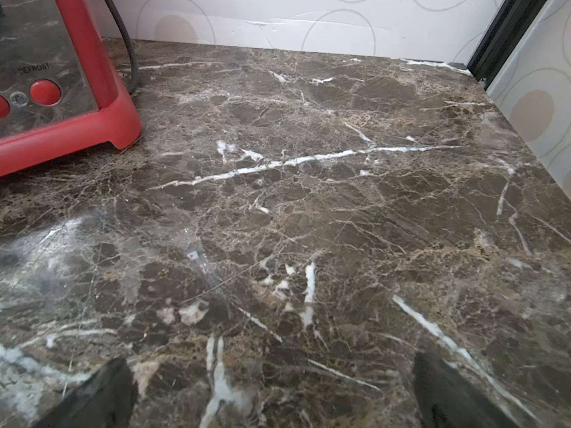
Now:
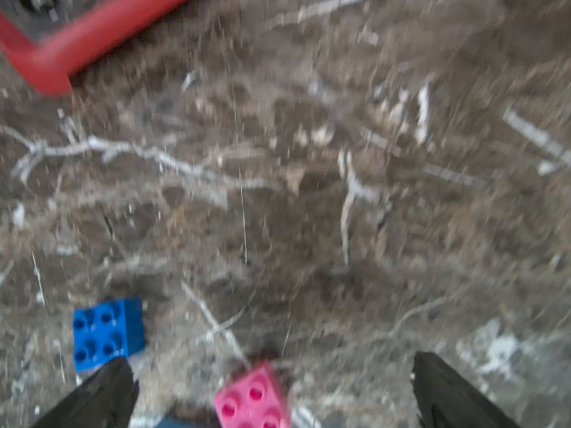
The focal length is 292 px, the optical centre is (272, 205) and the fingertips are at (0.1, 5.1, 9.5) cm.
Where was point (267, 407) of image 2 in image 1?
out of view
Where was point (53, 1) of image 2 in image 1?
out of view
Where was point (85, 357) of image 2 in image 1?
out of view
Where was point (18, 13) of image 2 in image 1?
out of view
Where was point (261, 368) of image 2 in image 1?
out of view
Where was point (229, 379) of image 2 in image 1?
out of view
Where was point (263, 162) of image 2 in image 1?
[109, 346]
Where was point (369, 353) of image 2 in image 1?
out of view
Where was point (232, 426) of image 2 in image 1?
out of view
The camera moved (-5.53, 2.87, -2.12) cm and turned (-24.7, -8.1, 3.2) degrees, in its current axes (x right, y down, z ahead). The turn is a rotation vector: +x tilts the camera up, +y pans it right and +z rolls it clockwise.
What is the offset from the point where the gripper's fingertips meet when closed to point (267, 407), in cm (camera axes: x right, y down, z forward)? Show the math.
In image 1: out of view, so can't triangulate
Depth ≈ 15.6 cm
Right of the camera ≈ -0.3 cm
Down from the camera ≈ 10.1 cm
Offset = (right, down, depth) - fingertips = (-0.3, 10.1, 15.6) - (0.1, 5.1, 9.5) = (-0.4, 5.0, 6.1) cm
Is that point where the fingertips would close? no
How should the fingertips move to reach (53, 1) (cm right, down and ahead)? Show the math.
In image 1: out of view, so can't triangulate
Depth ≈ 17.5 cm
Right of the camera ≈ -13.2 cm
Down from the camera ≈ -11.5 cm
Offset = (right, down, depth) - fingertips = (-13.2, -11.5, 17.5) - (0.1, 5.1, 9.5) = (-13.3, -16.6, 8.0) cm
Is that point where the fingertips would close? no
